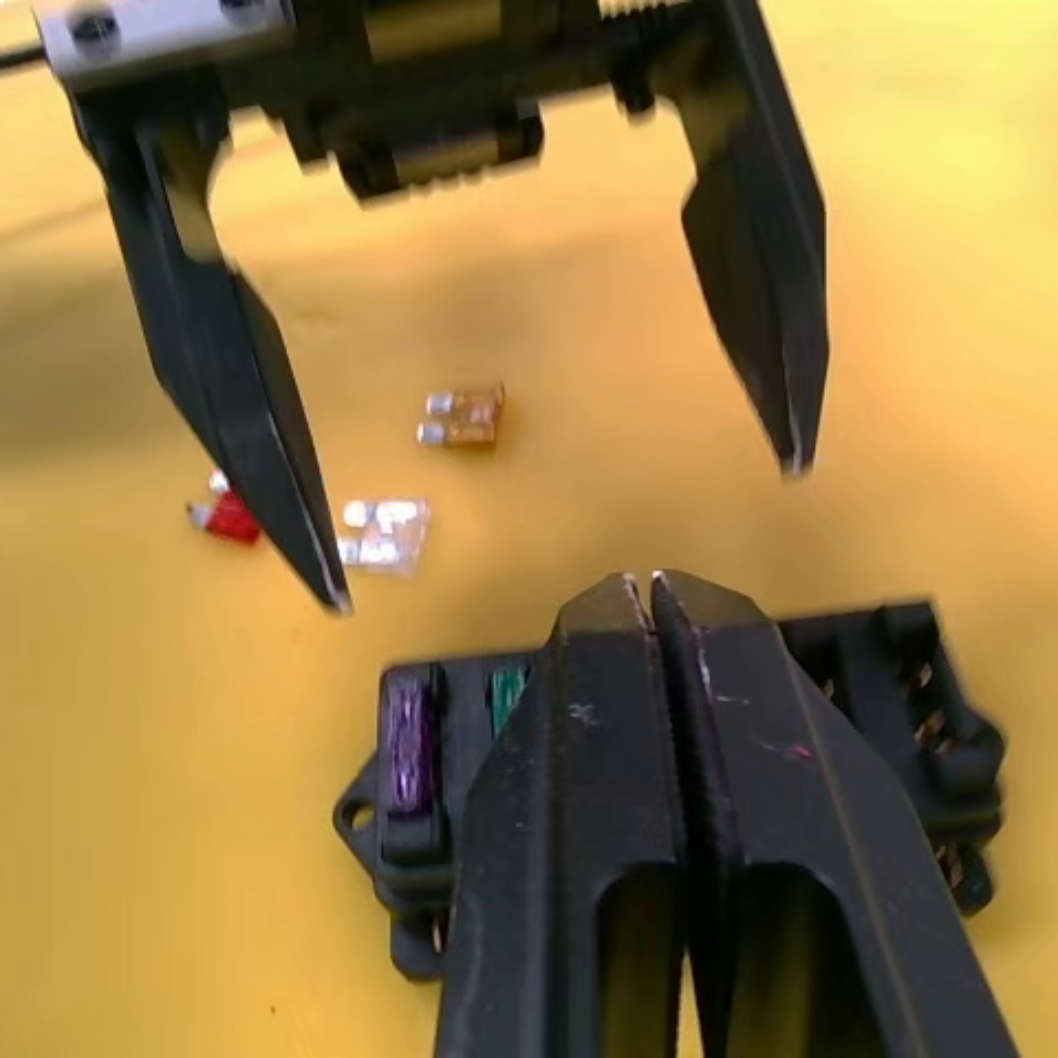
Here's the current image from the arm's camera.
Operator: What's the orange fuse's width?
Robot: 0.018 metres or so.
Operator: Tell me the distance between the camera and the orange fuse.
Robot: Depth: 0.195 metres.
